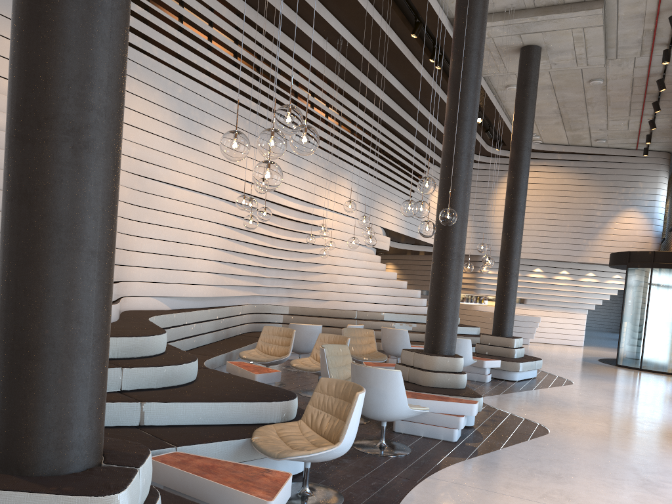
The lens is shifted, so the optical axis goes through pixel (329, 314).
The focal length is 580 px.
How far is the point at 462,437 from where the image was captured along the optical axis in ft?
19.2

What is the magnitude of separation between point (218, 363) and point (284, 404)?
355cm

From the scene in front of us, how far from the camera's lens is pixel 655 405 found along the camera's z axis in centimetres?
875

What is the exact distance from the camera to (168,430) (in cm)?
386

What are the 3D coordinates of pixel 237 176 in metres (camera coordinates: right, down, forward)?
(-1.37, -2.06, 8.61)

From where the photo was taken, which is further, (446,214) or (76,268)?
(446,214)

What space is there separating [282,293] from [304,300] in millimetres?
482

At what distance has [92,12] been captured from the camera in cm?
191

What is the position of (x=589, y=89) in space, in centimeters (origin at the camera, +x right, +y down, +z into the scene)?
(573, -495, 1274)

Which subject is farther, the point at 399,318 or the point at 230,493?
the point at 399,318

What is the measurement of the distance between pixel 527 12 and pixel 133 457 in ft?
32.4

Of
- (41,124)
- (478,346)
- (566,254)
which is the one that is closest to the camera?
(41,124)

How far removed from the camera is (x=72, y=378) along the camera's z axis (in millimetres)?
1979

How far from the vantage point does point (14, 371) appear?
1928mm

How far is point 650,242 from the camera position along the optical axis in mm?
17321

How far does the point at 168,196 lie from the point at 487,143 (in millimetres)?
12457

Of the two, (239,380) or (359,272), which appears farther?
(359,272)

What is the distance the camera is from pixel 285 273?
11.2 m

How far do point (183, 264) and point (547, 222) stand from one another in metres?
13.6

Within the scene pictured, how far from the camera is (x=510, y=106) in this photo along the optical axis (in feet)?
47.0

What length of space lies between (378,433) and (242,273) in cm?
477

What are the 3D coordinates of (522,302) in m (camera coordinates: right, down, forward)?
(6.56, -0.40, 19.62)

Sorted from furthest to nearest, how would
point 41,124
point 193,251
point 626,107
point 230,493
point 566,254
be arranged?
point 566,254
point 626,107
point 193,251
point 230,493
point 41,124
